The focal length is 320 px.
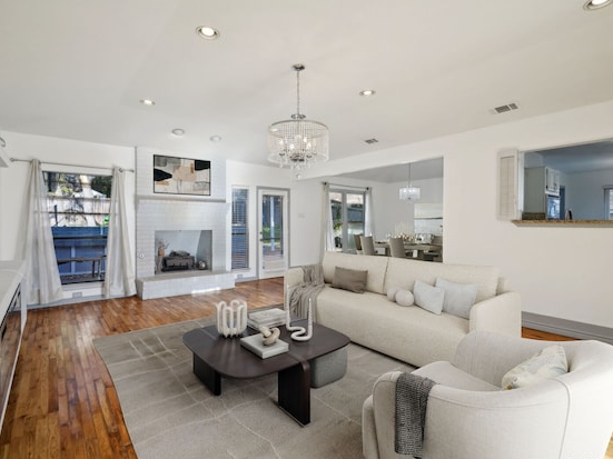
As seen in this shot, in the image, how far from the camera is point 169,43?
8.95 ft

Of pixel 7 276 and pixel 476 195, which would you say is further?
pixel 476 195

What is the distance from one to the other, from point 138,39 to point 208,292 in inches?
170

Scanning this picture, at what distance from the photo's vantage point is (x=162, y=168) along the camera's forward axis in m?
5.91

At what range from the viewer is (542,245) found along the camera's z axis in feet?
13.1

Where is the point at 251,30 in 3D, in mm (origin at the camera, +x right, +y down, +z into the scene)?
(-426, -1554, 2503)

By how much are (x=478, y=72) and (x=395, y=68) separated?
0.84 metres

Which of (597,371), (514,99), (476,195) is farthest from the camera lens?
(476,195)

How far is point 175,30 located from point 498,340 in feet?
10.3

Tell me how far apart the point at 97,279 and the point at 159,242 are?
3.89ft

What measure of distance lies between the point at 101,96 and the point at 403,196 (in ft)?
19.4

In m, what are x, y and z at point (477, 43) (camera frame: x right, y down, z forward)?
(1.43, -1.55, 2.68)

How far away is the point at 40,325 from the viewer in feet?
13.5

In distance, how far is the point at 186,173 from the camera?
6.21 meters

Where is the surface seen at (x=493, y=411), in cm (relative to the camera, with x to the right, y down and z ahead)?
(63, 61, 109)

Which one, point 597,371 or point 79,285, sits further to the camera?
point 79,285

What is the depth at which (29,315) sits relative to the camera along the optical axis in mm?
4570

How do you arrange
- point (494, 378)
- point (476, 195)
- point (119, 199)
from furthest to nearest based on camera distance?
point (119, 199)
point (476, 195)
point (494, 378)

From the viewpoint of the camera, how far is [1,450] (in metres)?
1.87

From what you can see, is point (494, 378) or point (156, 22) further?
point (156, 22)

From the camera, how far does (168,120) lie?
4663 millimetres

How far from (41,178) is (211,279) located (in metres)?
3.04

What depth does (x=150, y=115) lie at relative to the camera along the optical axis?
4.44m
